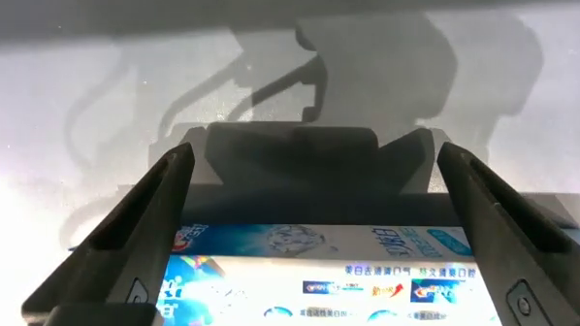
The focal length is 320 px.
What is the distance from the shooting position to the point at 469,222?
102mm

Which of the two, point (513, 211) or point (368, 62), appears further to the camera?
point (368, 62)

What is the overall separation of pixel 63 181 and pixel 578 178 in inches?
8.49

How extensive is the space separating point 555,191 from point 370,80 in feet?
0.30

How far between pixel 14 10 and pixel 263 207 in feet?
0.43

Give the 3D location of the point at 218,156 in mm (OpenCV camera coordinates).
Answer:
(-31, -2, 138)

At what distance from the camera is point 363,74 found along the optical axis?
0.13m

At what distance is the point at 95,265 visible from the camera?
0.237ft

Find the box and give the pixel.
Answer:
(323,271)

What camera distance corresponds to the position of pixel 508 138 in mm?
127

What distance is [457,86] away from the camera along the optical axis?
4.94 inches

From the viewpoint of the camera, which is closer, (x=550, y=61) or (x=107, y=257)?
(x=107, y=257)

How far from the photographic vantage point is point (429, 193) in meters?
0.14

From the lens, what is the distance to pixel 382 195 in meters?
0.14

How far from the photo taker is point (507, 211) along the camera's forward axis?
89 mm

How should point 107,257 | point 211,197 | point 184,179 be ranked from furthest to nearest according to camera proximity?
point 211,197 → point 184,179 → point 107,257

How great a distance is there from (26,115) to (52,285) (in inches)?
4.08

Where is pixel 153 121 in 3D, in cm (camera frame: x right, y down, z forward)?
(-5.7, -1.7, 13.4)
